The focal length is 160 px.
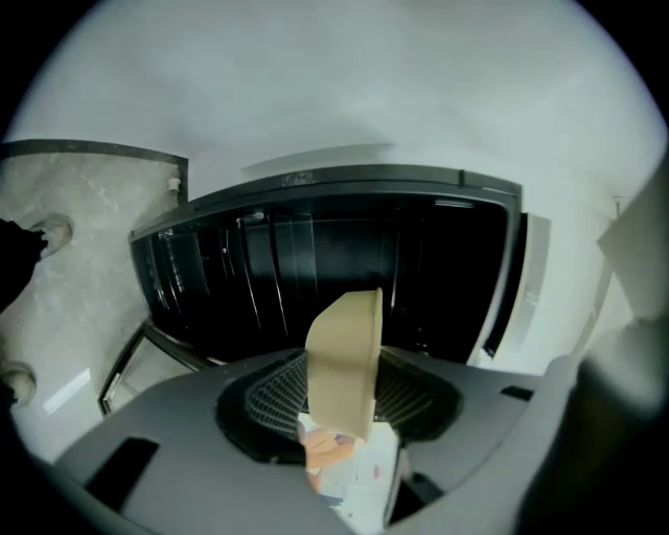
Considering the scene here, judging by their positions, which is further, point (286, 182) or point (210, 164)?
point (210, 164)

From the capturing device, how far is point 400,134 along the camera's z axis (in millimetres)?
363

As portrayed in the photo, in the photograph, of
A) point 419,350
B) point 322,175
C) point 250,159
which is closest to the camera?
point 322,175

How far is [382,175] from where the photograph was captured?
0.16m

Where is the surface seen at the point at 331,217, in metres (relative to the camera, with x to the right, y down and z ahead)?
(-0.012, -0.144, 0.447)

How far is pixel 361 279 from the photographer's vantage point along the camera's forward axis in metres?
0.50

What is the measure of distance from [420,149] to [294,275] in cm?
56.9

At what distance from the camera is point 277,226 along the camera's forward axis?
0.47 meters

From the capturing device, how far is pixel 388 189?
0.17m

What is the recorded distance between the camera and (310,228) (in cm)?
46.4

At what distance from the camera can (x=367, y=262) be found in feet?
1.57

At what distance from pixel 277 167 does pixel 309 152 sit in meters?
0.12

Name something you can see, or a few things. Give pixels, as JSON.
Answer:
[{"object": "container", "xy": [344, 356]}]

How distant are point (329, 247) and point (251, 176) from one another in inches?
14.96

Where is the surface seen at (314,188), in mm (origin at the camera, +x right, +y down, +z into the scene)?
(-27, -97, 182)

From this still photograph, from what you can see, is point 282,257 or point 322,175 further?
point 282,257

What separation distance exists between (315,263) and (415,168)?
39.6 cm

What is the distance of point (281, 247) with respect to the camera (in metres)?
0.49
